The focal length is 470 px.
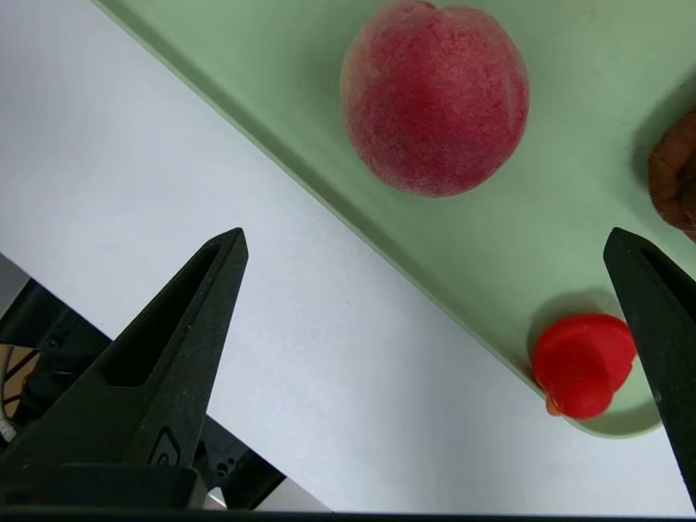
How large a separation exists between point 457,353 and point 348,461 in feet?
0.301

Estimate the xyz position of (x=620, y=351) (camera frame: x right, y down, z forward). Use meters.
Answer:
(0.126, 0.042, 0.208)

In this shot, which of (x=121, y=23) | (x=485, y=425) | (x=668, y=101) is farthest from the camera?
(x=485, y=425)

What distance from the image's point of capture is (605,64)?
7.86 inches

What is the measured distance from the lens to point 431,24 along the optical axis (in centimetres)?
14.3

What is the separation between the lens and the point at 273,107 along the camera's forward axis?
22.5cm

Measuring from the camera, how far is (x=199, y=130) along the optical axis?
0.774 ft

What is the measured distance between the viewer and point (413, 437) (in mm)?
261

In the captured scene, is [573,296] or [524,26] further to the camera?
[573,296]

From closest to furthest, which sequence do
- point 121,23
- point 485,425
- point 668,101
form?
1. point 668,101
2. point 121,23
3. point 485,425

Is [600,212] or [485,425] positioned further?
[485,425]

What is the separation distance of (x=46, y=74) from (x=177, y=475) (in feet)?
0.823

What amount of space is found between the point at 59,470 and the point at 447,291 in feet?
0.645

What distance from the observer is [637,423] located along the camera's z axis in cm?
23.3

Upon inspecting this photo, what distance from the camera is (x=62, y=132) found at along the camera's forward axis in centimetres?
24.6

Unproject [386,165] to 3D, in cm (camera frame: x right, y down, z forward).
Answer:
(1.4, -3.4, 16.9)

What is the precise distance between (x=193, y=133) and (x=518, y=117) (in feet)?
0.510

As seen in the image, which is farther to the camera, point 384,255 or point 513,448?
point 513,448

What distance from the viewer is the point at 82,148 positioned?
0.247 metres

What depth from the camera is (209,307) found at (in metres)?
0.094

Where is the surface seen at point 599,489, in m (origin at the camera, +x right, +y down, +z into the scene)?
(0.142, 0.129, 0.252)

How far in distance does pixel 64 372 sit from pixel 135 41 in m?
0.318

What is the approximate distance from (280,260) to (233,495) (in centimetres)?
28.8
